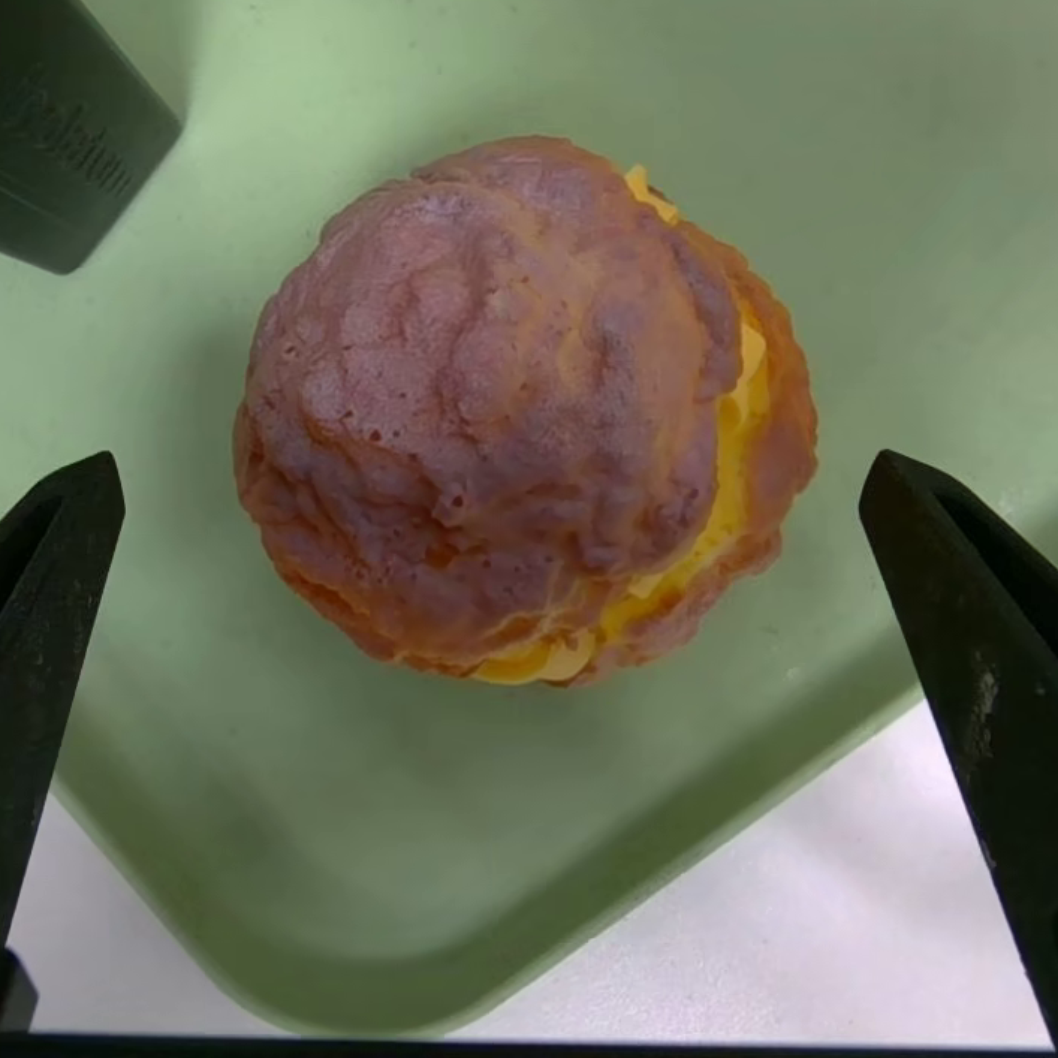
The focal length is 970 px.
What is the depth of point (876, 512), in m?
0.123
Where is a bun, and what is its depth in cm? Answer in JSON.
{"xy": [509, 415], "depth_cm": 10.4}
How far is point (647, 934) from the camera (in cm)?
17.2
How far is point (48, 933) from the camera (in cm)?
17.7
